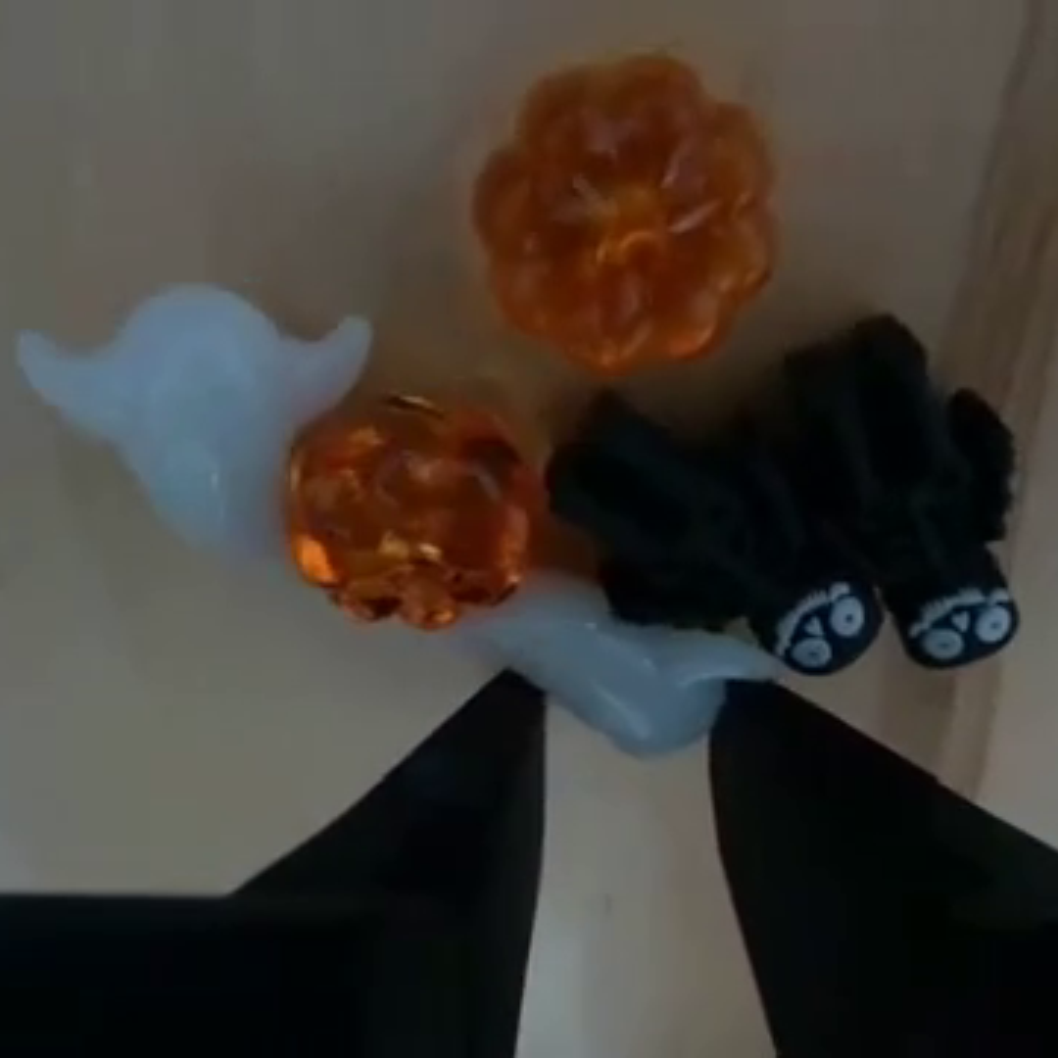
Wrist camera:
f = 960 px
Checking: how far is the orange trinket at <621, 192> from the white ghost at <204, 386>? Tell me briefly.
~3.6 centimeters

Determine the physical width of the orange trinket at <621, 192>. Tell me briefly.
I'd estimate 2.0 centimeters.

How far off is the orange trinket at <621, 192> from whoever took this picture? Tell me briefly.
Depth: 6.5 centimeters.

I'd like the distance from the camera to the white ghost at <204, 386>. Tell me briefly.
Roughly 7.7 centimeters from the viewpoint.

